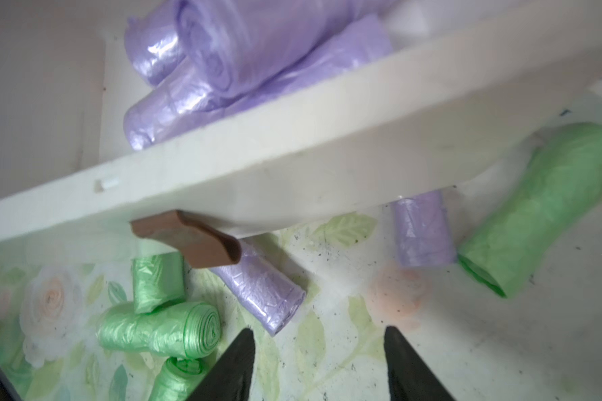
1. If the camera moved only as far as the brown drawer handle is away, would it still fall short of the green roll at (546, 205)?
yes
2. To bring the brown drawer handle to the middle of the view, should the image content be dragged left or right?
right
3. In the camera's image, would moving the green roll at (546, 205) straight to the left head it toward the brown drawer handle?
yes
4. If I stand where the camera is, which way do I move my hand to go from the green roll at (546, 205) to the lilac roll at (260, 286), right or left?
left
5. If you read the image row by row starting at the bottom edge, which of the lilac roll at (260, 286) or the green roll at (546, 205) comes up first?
the lilac roll
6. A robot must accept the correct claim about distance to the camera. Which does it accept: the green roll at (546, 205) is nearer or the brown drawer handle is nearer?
the brown drawer handle is nearer
